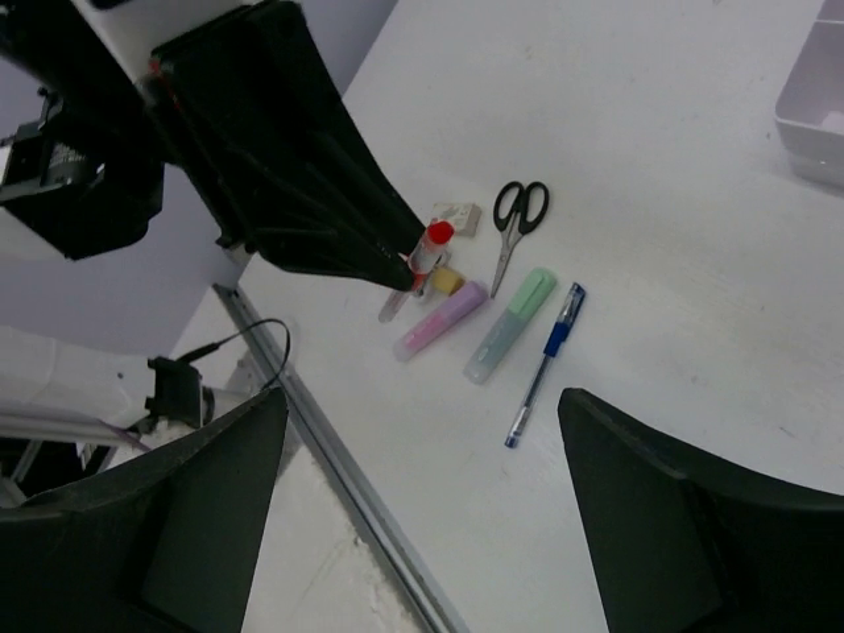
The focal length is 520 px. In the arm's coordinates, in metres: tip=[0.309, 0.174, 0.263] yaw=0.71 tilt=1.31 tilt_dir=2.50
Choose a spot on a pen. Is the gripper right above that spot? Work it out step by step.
Pen: at (575, 296)
Going straight down, the gripper lands at: (683, 471)
Error right in the image ~ -0.056 m
Error up in the image ~ 0.144 m
Image right, in the arm's axes = (cos(yaw), sin(yaw)) = (cos(0.71), sin(0.71)) = (0.758, 0.652)
Image up, in the arm's axes = (-sin(yaw), cos(yaw)) = (-0.652, 0.758)
Move = error right * image right + error up * image up = -0.056 * (0.758, 0.652) + 0.144 * (-0.652, 0.758) = (-0.136, 0.073) m
Goal = tip + move = (0.309, 0.174) + (-0.136, 0.073) = (0.173, 0.247) m
Length of the move = sqrt((-0.136)**2 + 0.073**2) = 0.154 m
Lined up (within 0.02 m)? 0.154 >= 0.02, so no
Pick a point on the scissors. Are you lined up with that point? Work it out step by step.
Scissors: at (514, 224)
Going straight down, the gripper lands at: (683, 471)
Error right in the image ~ -0.107 m
Error up in the image ~ 0.236 m
Image right, in the arm's axes = (cos(yaw), sin(yaw)) = (cos(0.71), sin(0.71)) = (0.758, 0.652)
Image up, in the arm's axes = (-sin(yaw), cos(yaw)) = (-0.652, 0.758)
Move = error right * image right + error up * image up = -0.107 * (0.758, 0.652) + 0.236 * (-0.652, 0.758) = (-0.235, 0.109) m
Goal = tip + move = (0.309, 0.174) + (-0.235, 0.109) = (0.074, 0.283) m
Length of the move = sqrt((-0.235)**2 + 0.109**2) = 0.259 m
Lined up (within 0.02 m)? 0.259 >= 0.02, so no
